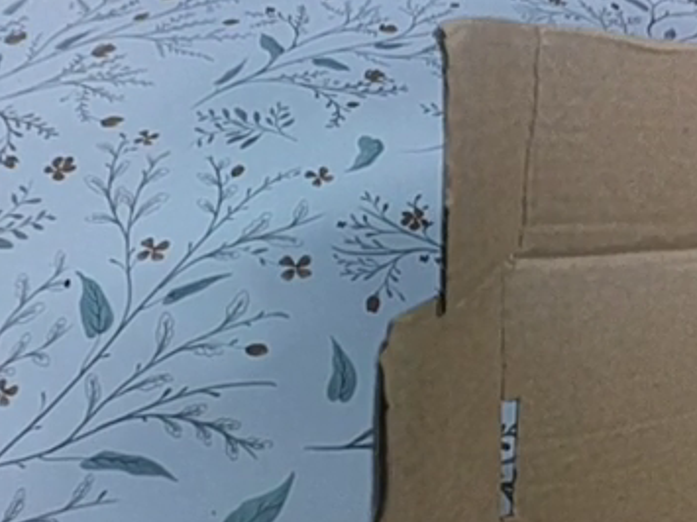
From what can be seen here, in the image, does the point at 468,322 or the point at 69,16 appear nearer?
the point at 468,322

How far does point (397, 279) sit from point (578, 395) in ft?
0.45

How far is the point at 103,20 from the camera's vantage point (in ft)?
1.31

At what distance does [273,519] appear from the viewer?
0.682 ft

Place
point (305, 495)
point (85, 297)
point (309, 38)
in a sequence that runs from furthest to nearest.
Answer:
point (309, 38) → point (85, 297) → point (305, 495)

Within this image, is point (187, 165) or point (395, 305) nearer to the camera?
point (395, 305)

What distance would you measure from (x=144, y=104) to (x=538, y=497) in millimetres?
286

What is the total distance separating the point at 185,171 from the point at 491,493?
223mm

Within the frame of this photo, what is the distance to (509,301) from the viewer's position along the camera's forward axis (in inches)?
5.34

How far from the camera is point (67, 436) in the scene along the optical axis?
22.3 cm

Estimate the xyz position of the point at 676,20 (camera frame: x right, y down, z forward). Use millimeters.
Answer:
(243, -186, 442)

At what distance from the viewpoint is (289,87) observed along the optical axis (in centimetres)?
35.4

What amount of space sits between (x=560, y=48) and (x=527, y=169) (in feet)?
0.08

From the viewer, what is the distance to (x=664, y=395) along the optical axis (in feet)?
0.48

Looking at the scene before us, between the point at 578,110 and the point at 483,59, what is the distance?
0.90 inches

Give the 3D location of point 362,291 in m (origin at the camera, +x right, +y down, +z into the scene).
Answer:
(0.006, 0.012, 0.268)

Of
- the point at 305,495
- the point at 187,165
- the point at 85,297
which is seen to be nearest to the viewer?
the point at 305,495

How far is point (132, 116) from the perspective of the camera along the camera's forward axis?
1.104ft

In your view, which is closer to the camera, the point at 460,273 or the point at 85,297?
the point at 460,273

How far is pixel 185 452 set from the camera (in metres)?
0.22

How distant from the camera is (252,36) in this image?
0.39 m

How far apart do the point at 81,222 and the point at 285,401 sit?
13.1 cm

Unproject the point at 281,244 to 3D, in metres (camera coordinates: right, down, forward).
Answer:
(-0.028, -0.007, 0.283)
